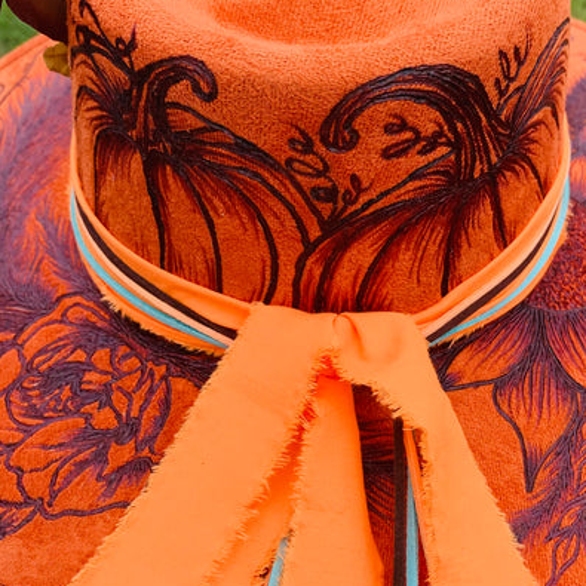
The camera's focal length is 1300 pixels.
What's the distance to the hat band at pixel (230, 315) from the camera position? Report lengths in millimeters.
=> 436mm
